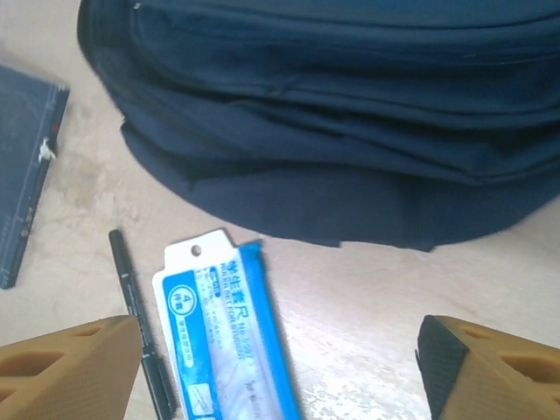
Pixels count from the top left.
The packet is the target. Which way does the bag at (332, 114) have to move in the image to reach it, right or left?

left

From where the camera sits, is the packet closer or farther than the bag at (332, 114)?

farther

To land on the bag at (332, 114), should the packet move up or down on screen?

up

